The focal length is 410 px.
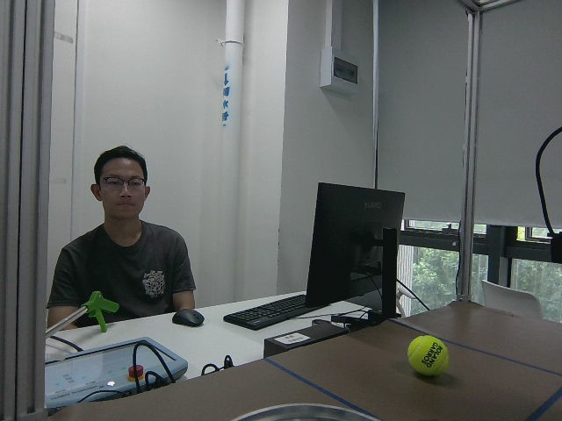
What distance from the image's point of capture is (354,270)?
1.140m

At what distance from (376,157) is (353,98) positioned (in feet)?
1.529

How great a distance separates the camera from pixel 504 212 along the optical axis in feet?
7.824

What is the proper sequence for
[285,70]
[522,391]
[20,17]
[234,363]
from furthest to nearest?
[285,70] > [234,363] > [522,391] > [20,17]

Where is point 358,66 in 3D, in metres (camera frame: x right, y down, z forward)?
(0.547, -1.030, 2.870)

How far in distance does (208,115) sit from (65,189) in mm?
1030

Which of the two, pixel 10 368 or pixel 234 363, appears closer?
pixel 10 368

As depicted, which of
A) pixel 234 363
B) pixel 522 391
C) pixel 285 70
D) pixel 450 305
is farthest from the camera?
pixel 285 70

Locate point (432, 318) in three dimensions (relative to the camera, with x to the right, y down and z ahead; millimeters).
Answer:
(392, 277, 1056)

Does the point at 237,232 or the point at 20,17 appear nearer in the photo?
the point at 20,17

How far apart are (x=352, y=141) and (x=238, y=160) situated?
823 millimetres

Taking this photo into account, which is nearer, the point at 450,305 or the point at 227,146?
the point at 450,305

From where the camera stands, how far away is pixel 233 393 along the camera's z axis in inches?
24.44

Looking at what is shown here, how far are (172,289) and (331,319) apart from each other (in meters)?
0.643

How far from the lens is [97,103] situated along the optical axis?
91.96 inches

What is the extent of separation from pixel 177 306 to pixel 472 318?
100.7cm

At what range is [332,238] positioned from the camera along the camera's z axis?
104.2 centimetres

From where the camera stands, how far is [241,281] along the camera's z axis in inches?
102.65

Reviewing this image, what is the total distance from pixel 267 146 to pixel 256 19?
2.700 ft

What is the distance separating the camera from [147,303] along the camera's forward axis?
148.9 cm

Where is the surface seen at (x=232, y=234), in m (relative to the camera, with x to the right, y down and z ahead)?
(-0.315, 0.145, 2.631)

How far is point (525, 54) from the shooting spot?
7.623 ft

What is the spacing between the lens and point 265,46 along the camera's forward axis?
2507mm
